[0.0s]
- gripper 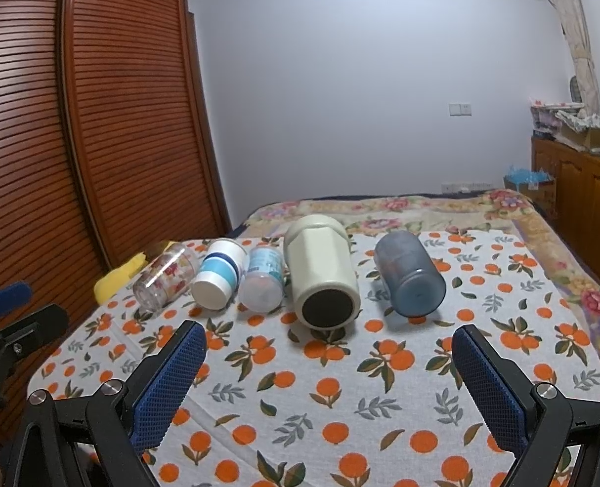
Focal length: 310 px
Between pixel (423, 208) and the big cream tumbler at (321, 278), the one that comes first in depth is the big cream tumbler at (321, 278).
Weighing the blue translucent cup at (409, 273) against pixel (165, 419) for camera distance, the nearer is pixel (165, 419).
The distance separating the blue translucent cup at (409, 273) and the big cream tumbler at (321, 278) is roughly 0.09 metres.
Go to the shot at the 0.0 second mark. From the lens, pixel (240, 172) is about 2.54 metres away.
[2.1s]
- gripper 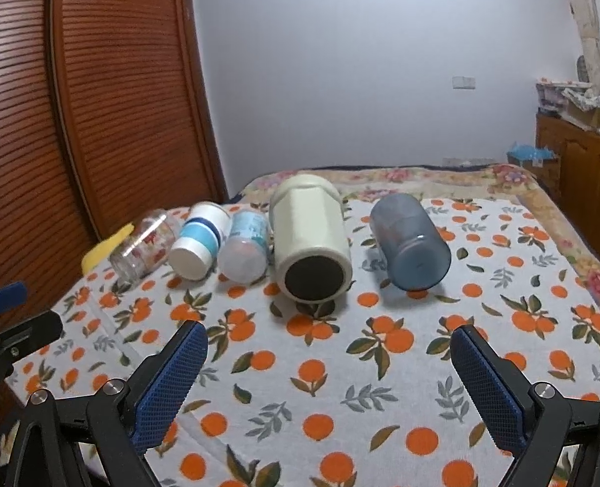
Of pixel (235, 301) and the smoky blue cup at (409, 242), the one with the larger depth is pixel (235, 301).
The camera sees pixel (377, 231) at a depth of 0.33 metres.
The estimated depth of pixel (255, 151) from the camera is 2.43 metres.
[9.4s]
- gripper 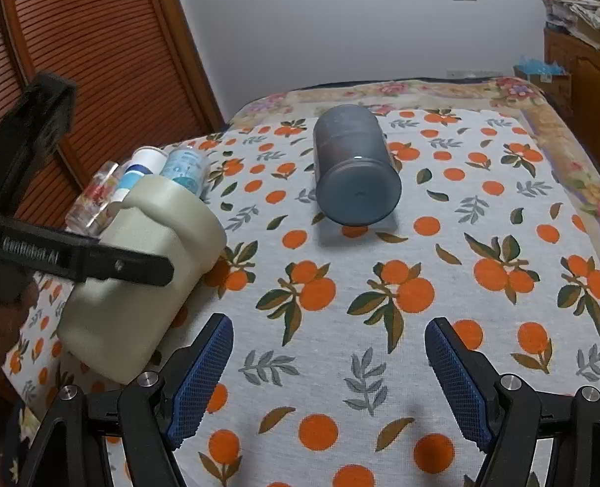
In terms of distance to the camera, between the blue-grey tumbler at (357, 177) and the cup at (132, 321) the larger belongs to the blue-grey tumbler.
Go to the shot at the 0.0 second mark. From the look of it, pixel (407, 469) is 0.16 metres from the camera.
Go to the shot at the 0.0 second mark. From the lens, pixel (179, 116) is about 1.23 metres away.
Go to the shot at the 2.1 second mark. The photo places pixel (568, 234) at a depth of 0.68 metres.
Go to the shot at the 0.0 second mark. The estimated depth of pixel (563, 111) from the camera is 1.25 metres.
